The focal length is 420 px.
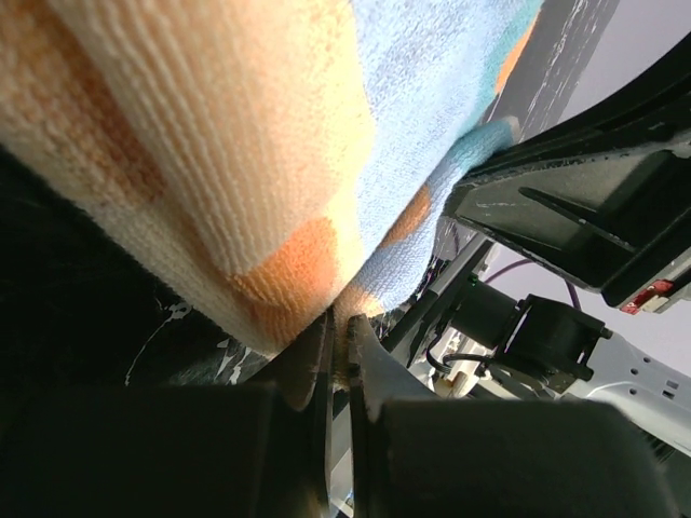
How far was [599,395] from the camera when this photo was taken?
0.392m

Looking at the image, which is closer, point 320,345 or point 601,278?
point 320,345

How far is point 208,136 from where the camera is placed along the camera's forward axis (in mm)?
54

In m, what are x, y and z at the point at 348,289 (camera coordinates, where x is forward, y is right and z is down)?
(0.138, 0.000, 0.009)

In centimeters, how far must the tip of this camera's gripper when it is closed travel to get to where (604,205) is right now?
11.2

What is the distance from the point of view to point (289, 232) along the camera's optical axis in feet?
0.266

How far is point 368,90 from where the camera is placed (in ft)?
0.268

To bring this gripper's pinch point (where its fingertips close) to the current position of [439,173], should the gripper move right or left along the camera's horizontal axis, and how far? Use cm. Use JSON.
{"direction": "right", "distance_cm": 3.5}

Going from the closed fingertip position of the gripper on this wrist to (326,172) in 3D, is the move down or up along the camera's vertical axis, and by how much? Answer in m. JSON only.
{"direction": "up", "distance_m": 0.037}

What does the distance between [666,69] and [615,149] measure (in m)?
0.036

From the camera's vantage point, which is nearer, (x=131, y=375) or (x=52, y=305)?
(x=52, y=305)

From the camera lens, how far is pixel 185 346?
10.1 centimetres

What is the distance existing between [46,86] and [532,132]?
0.434m

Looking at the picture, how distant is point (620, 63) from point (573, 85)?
109mm

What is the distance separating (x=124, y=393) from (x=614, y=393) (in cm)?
45.2

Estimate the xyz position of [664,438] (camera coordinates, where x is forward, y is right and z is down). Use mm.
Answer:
(383, 292, 162)

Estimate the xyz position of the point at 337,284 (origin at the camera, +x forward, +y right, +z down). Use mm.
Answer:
(118, -3, 6)

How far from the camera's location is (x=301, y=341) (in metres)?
0.106

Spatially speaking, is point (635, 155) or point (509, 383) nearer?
point (635, 155)

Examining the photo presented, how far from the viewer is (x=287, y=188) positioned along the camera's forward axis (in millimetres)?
71

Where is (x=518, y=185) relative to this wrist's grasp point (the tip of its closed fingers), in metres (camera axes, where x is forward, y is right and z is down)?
(0.013, 0.068, -0.049)

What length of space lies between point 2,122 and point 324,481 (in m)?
0.065

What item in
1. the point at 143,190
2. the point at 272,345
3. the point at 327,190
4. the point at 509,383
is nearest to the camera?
the point at 143,190

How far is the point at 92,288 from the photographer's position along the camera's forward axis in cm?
7.0

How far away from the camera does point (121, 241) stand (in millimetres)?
65

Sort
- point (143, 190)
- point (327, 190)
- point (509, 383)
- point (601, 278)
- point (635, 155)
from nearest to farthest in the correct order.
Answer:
point (143, 190) → point (327, 190) → point (635, 155) → point (601, 278) → point (509, 383)

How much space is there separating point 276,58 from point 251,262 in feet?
0.117
